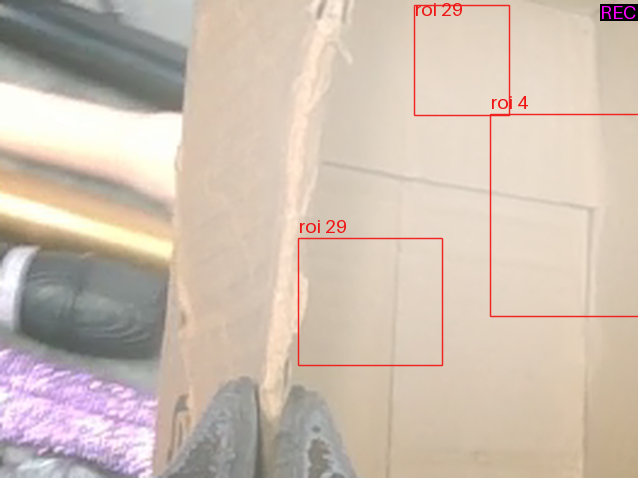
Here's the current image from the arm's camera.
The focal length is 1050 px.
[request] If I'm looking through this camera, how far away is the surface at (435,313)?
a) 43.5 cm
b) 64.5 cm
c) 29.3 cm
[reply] c
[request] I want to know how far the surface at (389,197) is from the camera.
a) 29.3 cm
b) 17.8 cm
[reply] a
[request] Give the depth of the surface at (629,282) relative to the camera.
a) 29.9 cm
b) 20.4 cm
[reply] a
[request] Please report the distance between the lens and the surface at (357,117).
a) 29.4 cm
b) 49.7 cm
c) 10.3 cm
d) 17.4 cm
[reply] a
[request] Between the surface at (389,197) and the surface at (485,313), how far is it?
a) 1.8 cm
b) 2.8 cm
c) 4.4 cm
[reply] c
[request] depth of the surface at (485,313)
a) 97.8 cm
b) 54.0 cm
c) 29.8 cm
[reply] c
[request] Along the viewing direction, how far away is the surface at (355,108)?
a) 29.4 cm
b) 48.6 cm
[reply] a
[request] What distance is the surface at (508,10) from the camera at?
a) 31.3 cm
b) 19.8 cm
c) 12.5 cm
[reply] a
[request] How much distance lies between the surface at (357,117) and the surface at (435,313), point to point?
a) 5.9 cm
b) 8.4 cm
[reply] a
